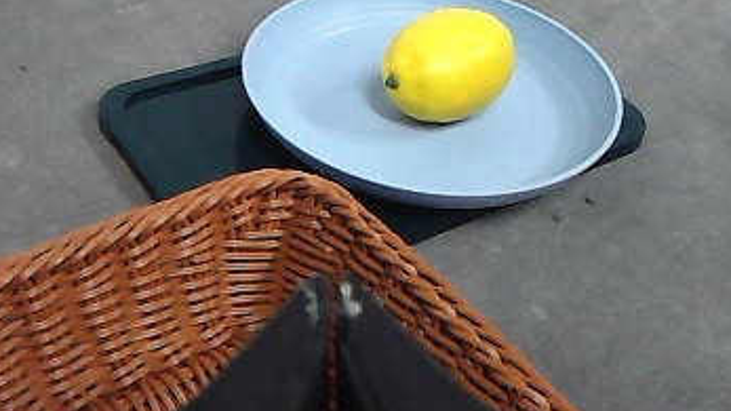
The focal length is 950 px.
Based on the image, is the lemon less than 0.2m across?
yes
Which side of the basket at pixel 66,346 is the lemon on in the image, left or right?
right
Measured from the basket at pixel 66,346, is the lemon up or down in the camera frame?
up
